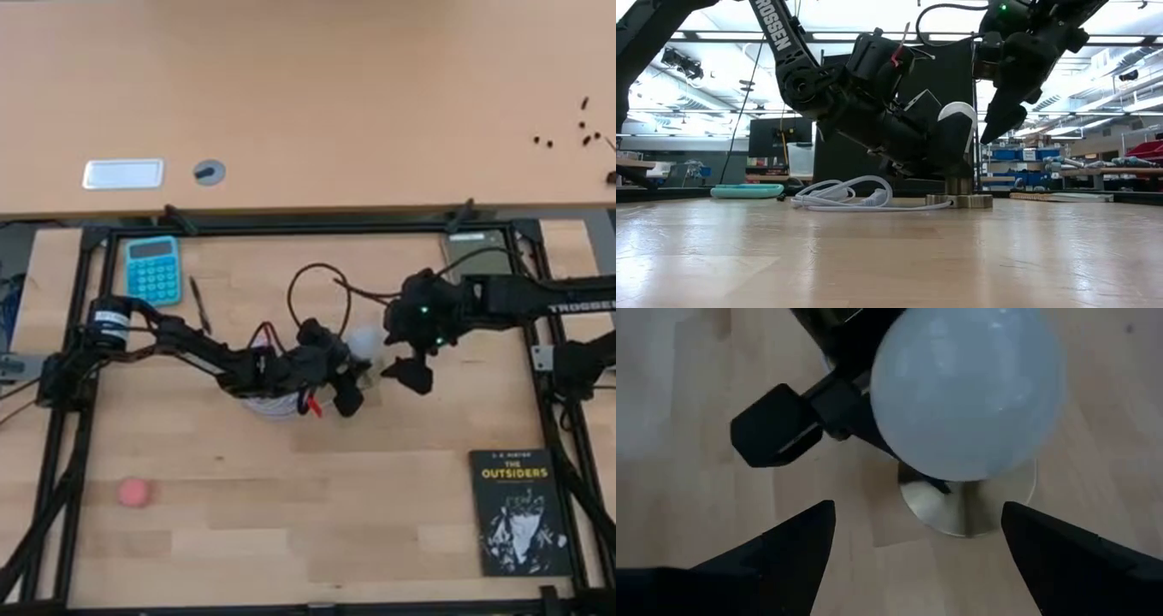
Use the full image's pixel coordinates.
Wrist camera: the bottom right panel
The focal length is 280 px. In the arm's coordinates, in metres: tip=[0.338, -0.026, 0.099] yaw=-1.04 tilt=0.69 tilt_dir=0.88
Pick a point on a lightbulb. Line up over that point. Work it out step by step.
Lightbulb: at (967, 394)
Going straight down, the gripper lands at: (944, 525)
Offset right in the image ≈ 0.023 m
Offset up in the image ≈ 0.031 m
Image right, in the arm's axes = (cos(yaw), sin(yaw)) = (cos(-1.04), sin(-1.04)) = (0.506, -0.862)
Image up, in the arm's axes = (-sin(yaw), cos(yaw)) = (0.862, 0.506)
Move = offset right × image right + offset up × image up = 0.023 × (0.506, -0.862) + 0.031 × (0.862, 0.506) = (0.038, -0.004) m
New position = tip + move = (0.338, -0.026) + (0.038, -0.004) = (0.376, -0.030) m
Distance to move = √(0.038² + (-0.004)²) = 0.038 m
Lined up to begin with (within 0.02 m)? 0.038 ≥ 0.02, so no
